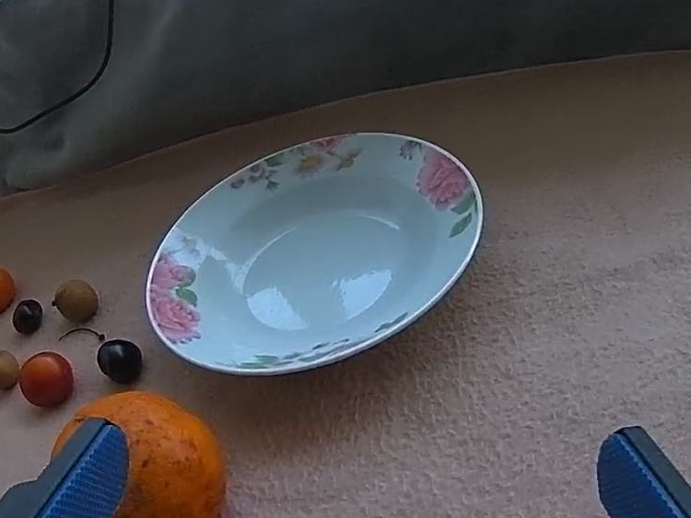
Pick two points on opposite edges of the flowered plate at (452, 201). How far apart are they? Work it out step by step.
True size ≈ 17.7 cm
Edge pixels: (148, 319), (479, 190)
Size in pixels = √((479 - 148)² + (319 - 190)²) = 355 px
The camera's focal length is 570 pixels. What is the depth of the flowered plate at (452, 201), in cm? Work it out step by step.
Distance = focal length · true size / size in pixels = 570 · 17.7 / 355 = 28.4 cm
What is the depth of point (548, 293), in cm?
25.2
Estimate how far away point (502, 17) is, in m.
0.363
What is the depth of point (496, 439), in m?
0.206
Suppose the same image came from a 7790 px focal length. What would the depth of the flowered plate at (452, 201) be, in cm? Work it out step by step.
Distance = focal length · true size / size in pixels = 7790 · 17.7 / 355 = 388.4 cm
